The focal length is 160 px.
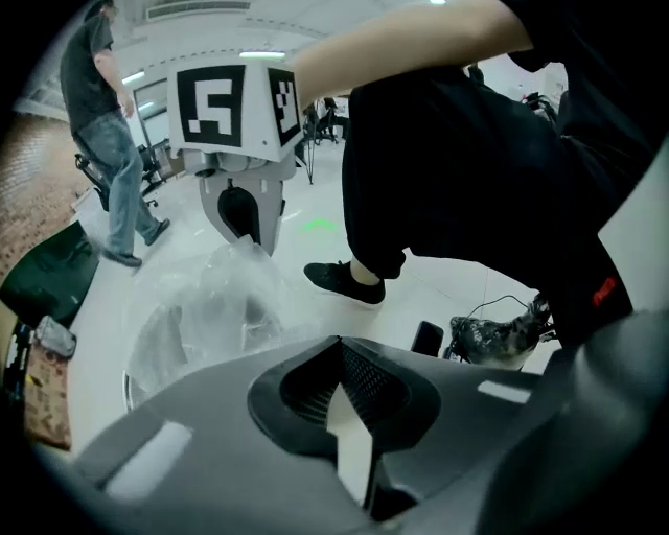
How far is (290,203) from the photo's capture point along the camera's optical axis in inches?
37.03

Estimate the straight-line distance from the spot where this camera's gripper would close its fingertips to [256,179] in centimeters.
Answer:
15.1

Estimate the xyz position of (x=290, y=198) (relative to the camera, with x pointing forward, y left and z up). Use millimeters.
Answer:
(987, 313, 432)

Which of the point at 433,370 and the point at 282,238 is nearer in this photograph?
the point at 433,370

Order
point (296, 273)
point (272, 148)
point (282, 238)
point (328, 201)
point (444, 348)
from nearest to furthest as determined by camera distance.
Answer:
point (272, 148) < point (444, 348) < point (296, 273) < point (282, 238) < point (328, 201)

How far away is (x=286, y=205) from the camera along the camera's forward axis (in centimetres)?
91.9

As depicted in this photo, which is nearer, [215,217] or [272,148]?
[272,148]

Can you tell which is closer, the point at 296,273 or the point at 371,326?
the point at 371,326

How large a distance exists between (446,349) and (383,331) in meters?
0.198

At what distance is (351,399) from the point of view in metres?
0.088

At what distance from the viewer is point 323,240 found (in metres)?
0.688

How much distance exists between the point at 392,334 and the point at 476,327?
0.243m

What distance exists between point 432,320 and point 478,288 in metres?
0.281

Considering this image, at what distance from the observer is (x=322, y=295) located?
1.653ft

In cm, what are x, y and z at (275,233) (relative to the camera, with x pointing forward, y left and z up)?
(15.9, 6.5, 3.1)

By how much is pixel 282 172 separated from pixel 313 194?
0.976 m

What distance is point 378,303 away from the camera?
1.479ft

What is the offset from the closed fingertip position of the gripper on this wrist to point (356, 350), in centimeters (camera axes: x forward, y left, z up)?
(-2.1, -0.4, -0.1)

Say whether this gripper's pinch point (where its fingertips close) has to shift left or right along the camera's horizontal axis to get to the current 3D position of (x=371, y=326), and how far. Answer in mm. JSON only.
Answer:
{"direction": "right", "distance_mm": 93}

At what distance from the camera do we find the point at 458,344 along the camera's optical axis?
14.17 inches

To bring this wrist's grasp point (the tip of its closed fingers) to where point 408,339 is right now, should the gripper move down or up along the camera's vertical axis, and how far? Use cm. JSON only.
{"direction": "down", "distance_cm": 16.7}

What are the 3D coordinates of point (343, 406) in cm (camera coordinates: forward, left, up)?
(29.9, -1.5, -34.7)

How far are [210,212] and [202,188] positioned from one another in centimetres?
2.7

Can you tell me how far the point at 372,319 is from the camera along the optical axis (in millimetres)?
448

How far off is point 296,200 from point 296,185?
0.272 m

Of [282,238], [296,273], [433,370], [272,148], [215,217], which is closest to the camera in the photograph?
[433,370]

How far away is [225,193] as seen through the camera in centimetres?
13.1
